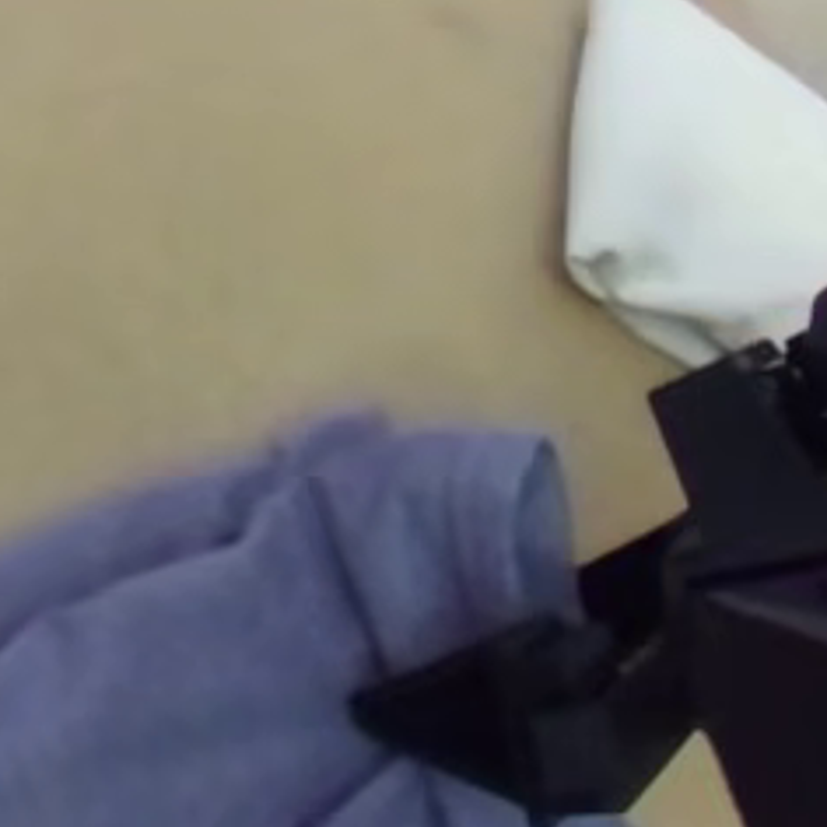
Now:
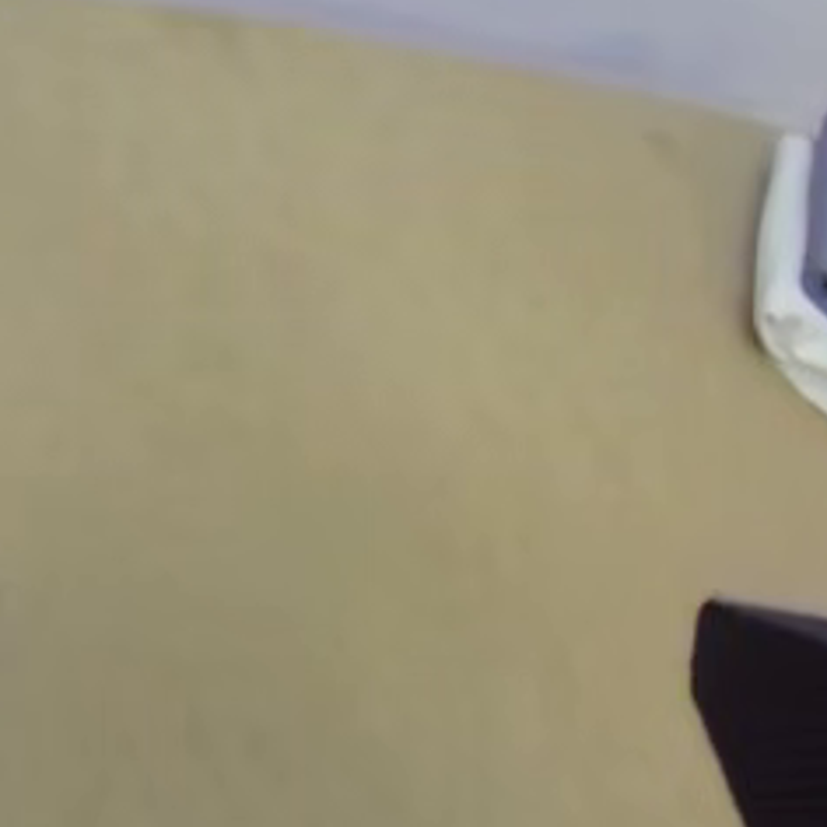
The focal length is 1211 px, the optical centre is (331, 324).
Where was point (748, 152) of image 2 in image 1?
[556, 11]
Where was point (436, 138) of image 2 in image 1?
[122, 101]
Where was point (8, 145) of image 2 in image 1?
out of view
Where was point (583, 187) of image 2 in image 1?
[331, 121]
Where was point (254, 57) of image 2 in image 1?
out of view
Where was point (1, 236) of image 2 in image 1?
out of view
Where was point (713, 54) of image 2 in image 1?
out of view
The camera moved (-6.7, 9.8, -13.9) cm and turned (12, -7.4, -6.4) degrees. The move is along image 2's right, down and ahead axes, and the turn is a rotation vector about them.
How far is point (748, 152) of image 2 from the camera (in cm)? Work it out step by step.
In image 1: (556, 11)
Lens distortion: too large to triangulate
Depth ~ 77.5 cm
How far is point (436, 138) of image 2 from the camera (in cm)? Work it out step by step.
In image 1: (122, 101)
Lens distortion: small
With the camera's turn undone = (122, 101) rotated by (-12, 7.4, 6.4) degrees = (294, 346)
Disparity in y = 346 - 138 = 208 px
Pixels from centre = 346 - 324 = 22 px
Depth = (focal length * move down - pixels from centre * move ahead) / disparity = (1211 * 9.8 - 22 * (-13.9)) / 208 = (11867.8 - (-305.8)) / 208 = 12173.6 / 208 = 58.5 cm
